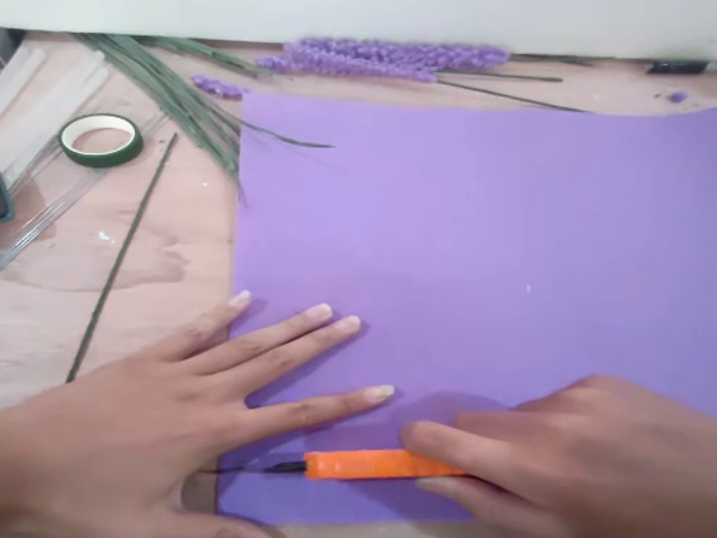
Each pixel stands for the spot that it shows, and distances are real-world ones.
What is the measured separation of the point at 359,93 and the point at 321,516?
0.385 m

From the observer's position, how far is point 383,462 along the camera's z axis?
0.599 feet

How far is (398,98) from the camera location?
0.385 meters

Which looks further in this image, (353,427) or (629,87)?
(629,87)

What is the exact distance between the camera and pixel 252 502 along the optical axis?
0.615 ft

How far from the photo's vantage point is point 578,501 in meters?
0.153

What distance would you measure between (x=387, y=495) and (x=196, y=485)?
0.092 metres

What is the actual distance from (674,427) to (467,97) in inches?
13.45

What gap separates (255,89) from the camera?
374mm

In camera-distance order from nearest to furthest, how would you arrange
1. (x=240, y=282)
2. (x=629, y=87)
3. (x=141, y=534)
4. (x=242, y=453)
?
(x=141, y=534), (x=242, y=453), (x=240, y=282), (x=629, y=87)

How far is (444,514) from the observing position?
0.659 feet

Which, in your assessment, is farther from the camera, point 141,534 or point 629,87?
point 629,87

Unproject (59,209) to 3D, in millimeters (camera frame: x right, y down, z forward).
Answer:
(-196, -52, 280)

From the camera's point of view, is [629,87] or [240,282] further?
[629,87]

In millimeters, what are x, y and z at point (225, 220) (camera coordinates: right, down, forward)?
(-88, -41, 293)

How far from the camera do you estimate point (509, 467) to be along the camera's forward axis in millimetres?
160

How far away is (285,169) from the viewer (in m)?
0.314

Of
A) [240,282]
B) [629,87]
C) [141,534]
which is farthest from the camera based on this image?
[629,87]

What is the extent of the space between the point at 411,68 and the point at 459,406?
34.4 cm

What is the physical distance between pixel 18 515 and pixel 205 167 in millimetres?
282

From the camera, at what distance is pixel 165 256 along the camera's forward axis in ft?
0.883

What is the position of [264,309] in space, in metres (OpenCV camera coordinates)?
(-0.056, 0.032, 0.256)

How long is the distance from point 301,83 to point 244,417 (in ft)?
1.130
